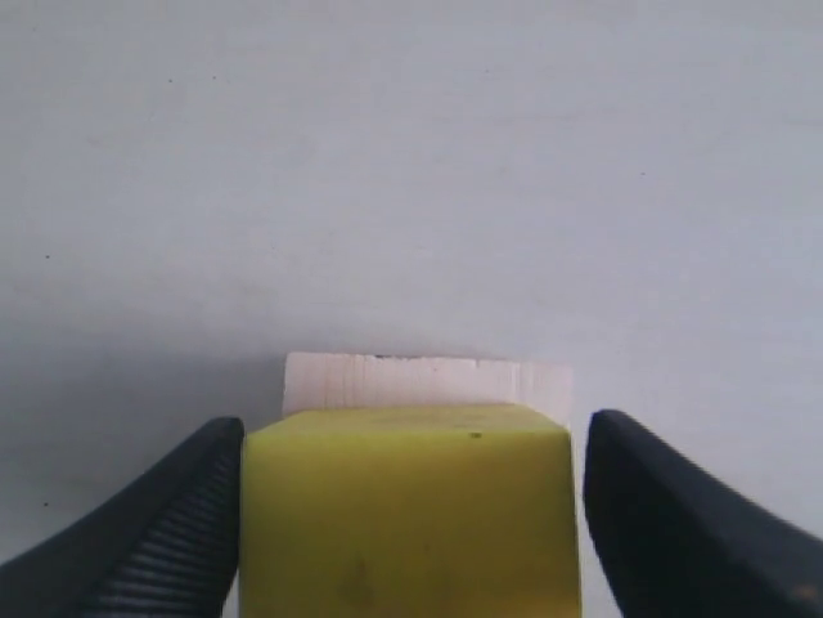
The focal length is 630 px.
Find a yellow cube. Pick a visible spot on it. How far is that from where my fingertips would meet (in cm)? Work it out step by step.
Where the fingertips would meet: at (417, 462), depth ≈ 12.0 cm
Yellow cube: at (395, 511), depth ≈ 10.1 cm
Ahead = object depth − fingertip depth = 10.1 − 12.0 = -1.9 cm
Right of the fingertips ≈ -0.4 cm
Down from the fingertips ≈ 0.2 cm
Total distance = √(ahead² + right² + down²) = √((-1.9)² + (-0.4)² + 0.2²) = 2.0 cm
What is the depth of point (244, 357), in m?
0.260
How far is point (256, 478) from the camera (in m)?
0.102
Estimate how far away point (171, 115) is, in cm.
27.5
